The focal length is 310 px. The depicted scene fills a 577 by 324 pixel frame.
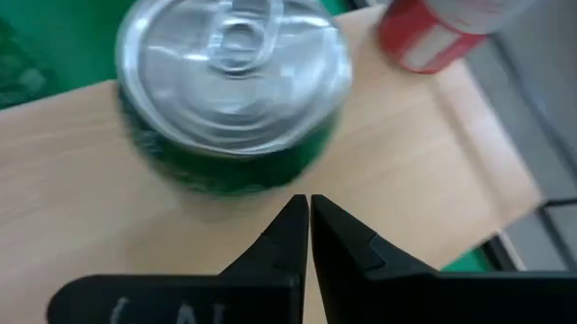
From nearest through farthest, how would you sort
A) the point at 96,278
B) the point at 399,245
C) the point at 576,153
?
the point at 96,278 → the point at 399,245 → the point at 576,153

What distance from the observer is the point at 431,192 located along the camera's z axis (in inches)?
9.07

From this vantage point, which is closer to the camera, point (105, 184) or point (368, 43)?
point (105, 184)

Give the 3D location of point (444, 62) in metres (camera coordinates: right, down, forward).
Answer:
(0.109, -0.070, 0.217)

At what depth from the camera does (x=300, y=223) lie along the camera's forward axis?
0.265ft

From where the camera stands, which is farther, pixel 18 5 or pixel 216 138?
pixel 18 5

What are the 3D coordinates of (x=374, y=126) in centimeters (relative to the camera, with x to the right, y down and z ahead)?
(6.4, -2.7, 23.3)

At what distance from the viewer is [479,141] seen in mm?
251

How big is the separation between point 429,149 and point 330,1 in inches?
11.36

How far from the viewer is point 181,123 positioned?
0.105 metres

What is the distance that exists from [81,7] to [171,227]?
1.016ft

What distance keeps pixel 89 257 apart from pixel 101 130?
74 mm

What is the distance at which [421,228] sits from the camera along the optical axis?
8.73 inches

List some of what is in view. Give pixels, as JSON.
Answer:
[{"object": "green can", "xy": [231, 83]}]

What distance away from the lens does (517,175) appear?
0.822 feet

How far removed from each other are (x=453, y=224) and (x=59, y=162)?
0.262 meters

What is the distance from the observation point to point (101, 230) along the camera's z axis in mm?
176

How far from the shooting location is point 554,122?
5.200 feet
